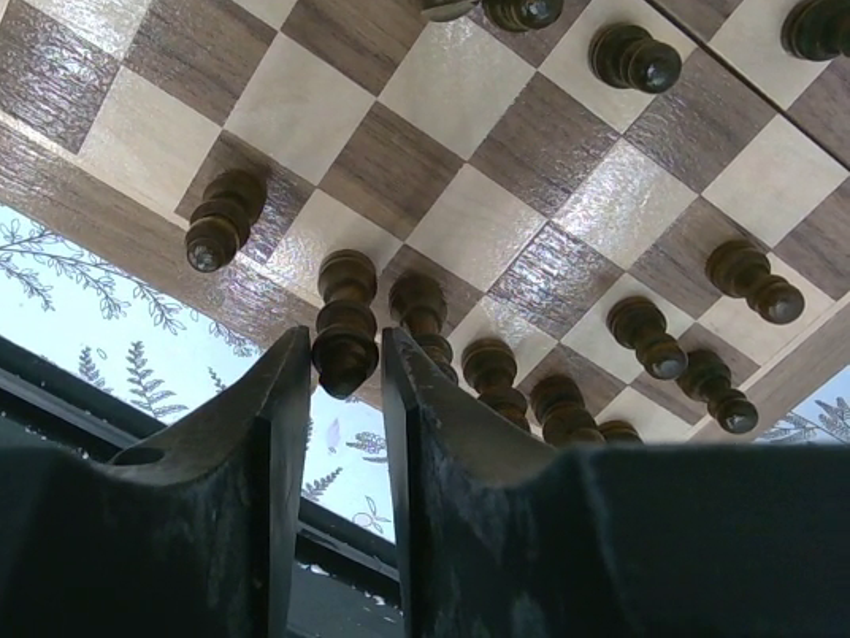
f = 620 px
Would the dark brown pawn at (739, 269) get closer to the centre if the camera's view shifted left? No.
If the dark brown pawn were removed, would the number of items to the left of the gripper, from the camera's view, go down? No.
